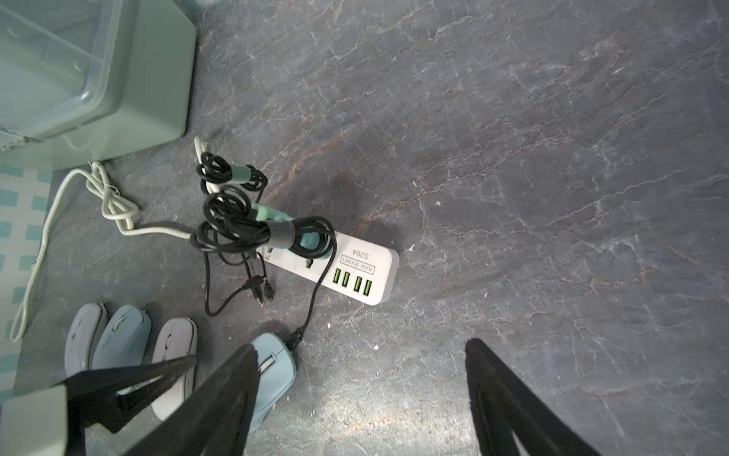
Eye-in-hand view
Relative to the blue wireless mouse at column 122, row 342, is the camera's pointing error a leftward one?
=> no
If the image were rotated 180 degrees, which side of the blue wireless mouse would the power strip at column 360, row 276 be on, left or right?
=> left
